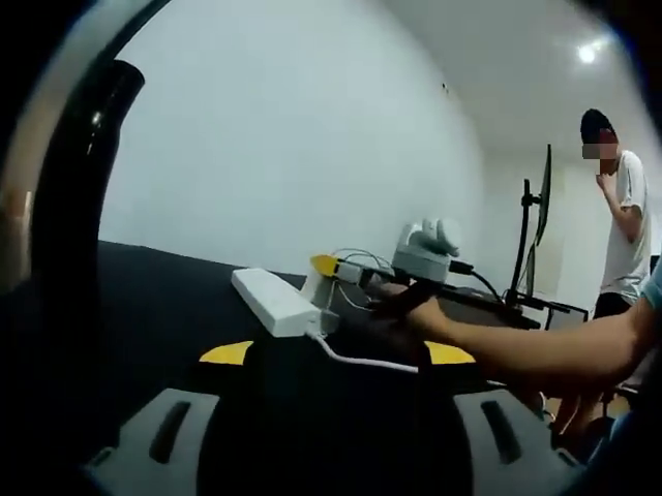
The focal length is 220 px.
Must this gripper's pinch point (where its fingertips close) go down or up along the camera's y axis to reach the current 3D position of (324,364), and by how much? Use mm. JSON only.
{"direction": "down", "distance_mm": 69}

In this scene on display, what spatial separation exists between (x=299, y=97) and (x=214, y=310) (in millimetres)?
666

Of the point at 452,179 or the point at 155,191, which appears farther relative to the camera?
the point at 452,179

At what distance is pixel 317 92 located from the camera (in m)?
0.62

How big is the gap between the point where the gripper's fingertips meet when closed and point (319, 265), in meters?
0.16

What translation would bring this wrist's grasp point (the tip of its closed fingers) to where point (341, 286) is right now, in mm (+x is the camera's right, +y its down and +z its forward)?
(22, 66, 526)

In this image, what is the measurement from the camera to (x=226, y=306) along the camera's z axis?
277 millimetres

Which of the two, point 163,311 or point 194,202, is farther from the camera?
point 194,202

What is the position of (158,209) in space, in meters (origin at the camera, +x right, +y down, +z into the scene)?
(-0.431, -0.095, 0.398)

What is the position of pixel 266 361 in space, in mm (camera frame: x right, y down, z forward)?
(-64, 105, 177)

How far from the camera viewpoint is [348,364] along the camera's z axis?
210mm

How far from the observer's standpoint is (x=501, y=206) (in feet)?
6.74

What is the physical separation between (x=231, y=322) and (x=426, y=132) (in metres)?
1.37

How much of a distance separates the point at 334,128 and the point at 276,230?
41.9cm

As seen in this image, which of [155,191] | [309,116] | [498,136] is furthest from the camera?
[498,136]

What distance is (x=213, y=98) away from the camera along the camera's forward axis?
41.5 cm

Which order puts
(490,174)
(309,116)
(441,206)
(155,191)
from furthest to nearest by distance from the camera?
1. (490,174)
2. (441,206)
3. (309,116)
4. (155,191)

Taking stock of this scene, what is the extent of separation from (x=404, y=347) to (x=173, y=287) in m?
0.36

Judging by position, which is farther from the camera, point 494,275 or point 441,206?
point 494,275

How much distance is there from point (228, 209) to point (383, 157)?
2.241 ft

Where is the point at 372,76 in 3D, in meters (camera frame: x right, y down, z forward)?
(0.173, -0.791, 0.770)

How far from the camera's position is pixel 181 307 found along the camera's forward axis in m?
0.22

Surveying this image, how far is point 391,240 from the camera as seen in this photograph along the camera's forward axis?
1016 millimetres

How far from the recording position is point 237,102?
1.524ft

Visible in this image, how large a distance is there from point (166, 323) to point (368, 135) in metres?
0.90

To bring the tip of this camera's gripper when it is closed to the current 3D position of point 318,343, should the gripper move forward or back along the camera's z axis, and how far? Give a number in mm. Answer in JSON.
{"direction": "forward", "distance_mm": 121}

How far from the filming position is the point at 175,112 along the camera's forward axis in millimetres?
358
